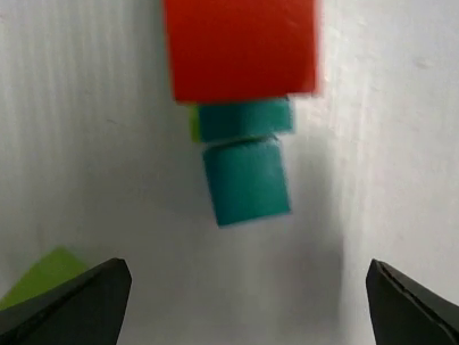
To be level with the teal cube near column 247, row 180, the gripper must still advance 0.016 m.
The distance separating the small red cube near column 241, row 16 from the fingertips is 0.095 m.
